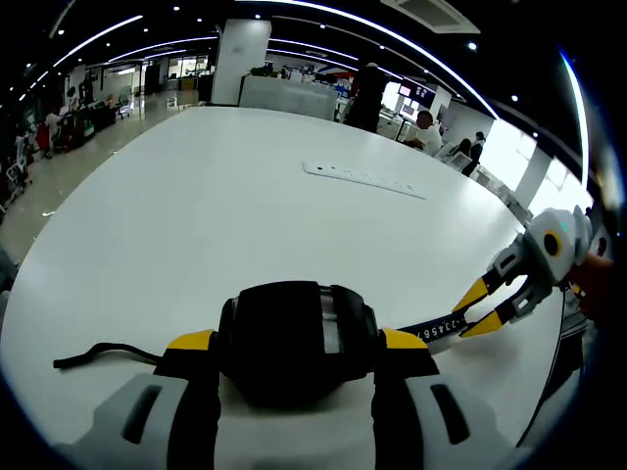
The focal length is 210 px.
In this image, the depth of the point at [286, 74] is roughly 402.0 centimetres.
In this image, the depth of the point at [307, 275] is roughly 19.8 centimetres.
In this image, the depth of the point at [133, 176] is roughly 24.4 centimetres.
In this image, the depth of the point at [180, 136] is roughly 39.0 centimetres.
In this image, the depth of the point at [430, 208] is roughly 40.9 centimetres.
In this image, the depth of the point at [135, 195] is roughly 21.6 centimetres.
